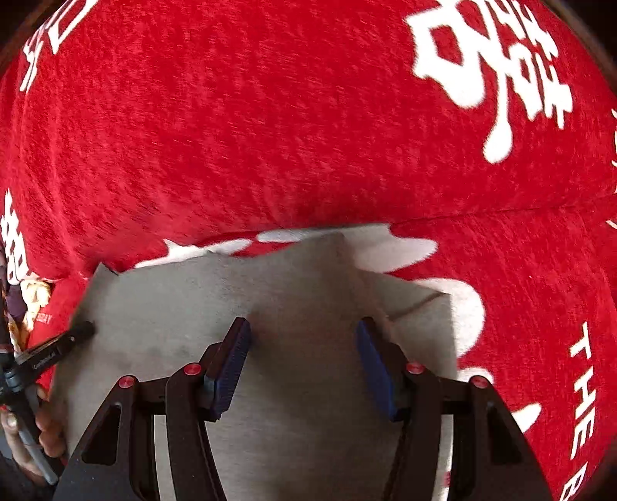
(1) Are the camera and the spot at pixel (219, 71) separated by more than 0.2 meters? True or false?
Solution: False
